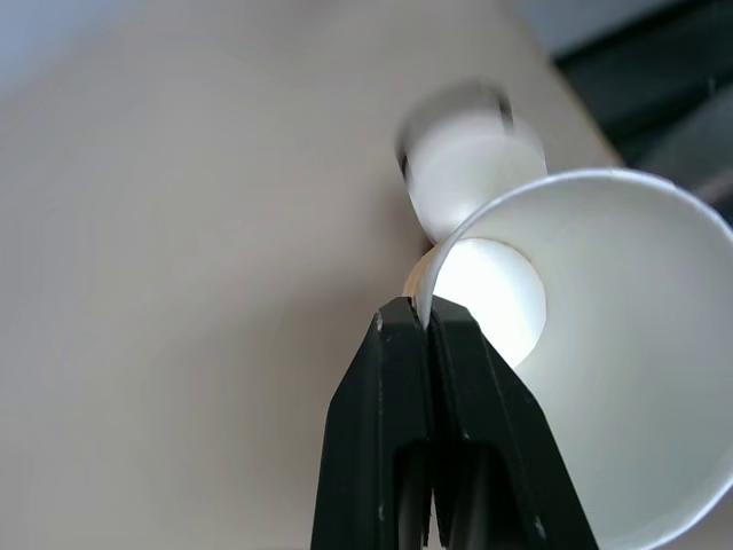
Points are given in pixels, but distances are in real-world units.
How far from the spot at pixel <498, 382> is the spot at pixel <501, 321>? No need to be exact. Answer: about 9 centimetres
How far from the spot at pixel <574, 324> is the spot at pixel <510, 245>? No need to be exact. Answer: about 3 centimetres
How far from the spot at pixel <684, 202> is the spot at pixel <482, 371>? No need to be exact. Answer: about 4 centimetres
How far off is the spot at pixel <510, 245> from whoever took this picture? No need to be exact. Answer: about 15 centimetres
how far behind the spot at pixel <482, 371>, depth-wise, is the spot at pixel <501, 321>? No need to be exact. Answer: about 8 centimetres
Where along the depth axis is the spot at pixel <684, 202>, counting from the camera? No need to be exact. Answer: about 7 centimetres
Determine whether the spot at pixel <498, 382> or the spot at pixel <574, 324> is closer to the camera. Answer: the spot at pixel <498, 382>
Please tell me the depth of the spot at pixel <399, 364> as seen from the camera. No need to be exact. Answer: about 7 centimetres
